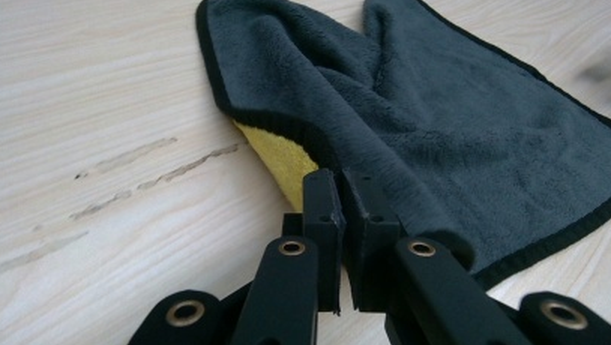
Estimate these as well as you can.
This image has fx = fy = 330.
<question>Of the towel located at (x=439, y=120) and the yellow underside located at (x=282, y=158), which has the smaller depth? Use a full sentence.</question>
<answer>For the towel located at (x=439, y=120) versus the yellow underside located at (x=282, y=158), closer to the camera is the yellow underside.</answer>
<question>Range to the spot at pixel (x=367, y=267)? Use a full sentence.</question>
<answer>As far as I can tell, the spot at pixel (x=367, y=267) is 78mm from the camera.</answer>
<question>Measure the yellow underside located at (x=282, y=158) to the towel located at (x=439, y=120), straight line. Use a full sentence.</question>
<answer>Measured point to point, the yellow underside located at (x=282, y=158) and the towel located at (x=439, y=120) are 137mm apart.</answer>
